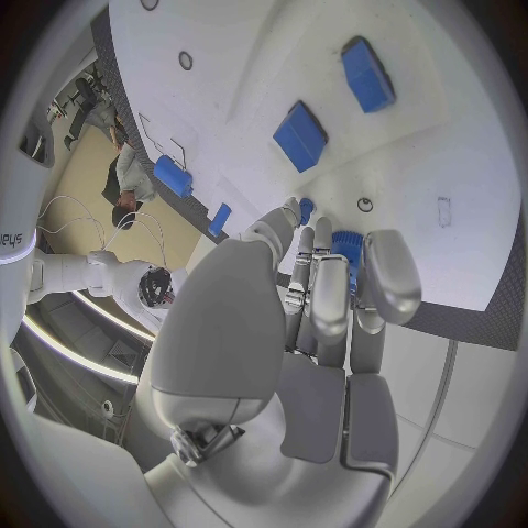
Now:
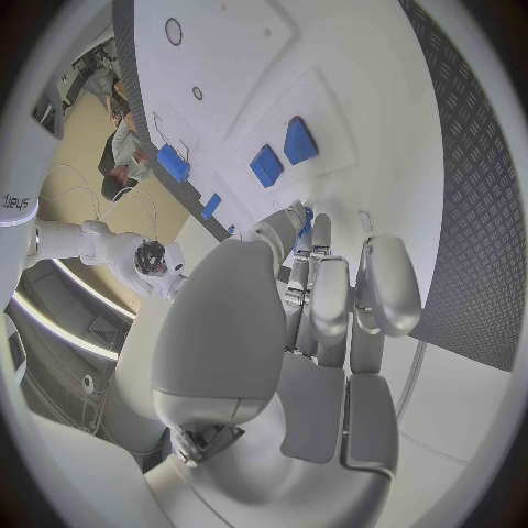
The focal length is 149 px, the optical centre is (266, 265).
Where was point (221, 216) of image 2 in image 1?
[233, 229]
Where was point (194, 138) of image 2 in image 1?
[189, 133]
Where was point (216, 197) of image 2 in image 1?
[225, 208]
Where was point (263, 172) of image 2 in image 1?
[298, 142]
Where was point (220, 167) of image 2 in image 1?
[226, 167]
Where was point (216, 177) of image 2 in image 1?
[222, 182]
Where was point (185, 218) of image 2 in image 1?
[197, 239]
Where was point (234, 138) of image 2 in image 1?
[243, 114]
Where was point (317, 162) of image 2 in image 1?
[386, 119]
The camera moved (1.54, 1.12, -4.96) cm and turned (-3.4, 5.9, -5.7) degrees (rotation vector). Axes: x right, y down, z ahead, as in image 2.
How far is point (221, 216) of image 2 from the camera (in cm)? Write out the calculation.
Match in image 1: (233, 229)
Lens distortion: too large to triangulate
Depth by eye: about 30.2 cm
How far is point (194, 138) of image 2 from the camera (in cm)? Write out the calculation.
Match in image 1: (189, 133)
Lens distortion: too large to triangulate
Depth by eye: about 14.7 cm
